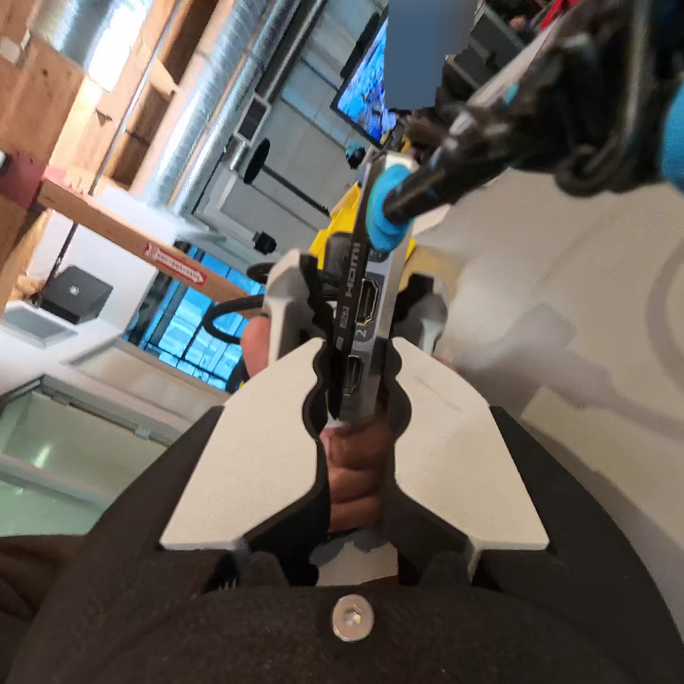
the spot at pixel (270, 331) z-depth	167mm
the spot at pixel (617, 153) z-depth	60mm
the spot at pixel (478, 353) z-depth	222mm
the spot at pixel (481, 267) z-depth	280mm
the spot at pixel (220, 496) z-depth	71mm
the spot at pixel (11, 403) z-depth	2781mm
